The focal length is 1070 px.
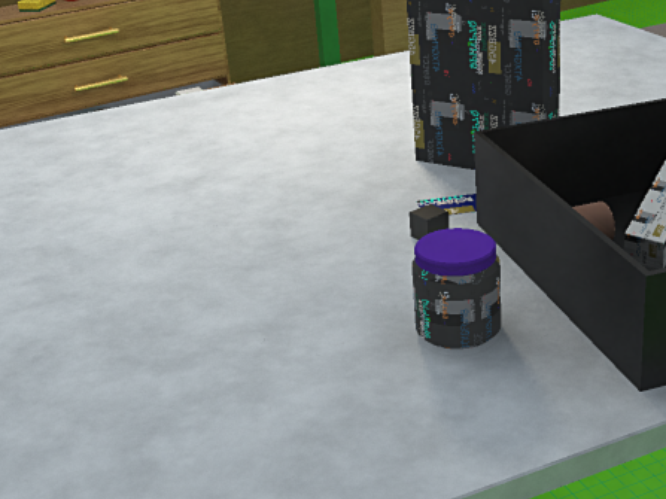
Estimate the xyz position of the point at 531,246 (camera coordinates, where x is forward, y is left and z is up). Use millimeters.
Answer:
(1147, -215, 3)

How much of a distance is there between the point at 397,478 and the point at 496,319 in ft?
0.776

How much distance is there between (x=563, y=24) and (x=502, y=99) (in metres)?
0.779

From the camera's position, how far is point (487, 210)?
1259 mm

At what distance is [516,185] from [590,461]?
36.3cm

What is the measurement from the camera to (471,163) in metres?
1.456

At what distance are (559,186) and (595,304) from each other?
322mm

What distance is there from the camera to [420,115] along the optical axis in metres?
1.471

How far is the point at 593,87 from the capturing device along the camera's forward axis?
1.733 metres

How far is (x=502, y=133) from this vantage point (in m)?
1.256

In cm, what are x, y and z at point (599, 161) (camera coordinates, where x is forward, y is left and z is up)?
(130.8, -33.1, 10.9)

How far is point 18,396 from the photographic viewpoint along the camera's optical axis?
104.8 centimetres

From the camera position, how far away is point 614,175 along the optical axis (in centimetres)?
132.1

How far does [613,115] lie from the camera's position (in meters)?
1.286
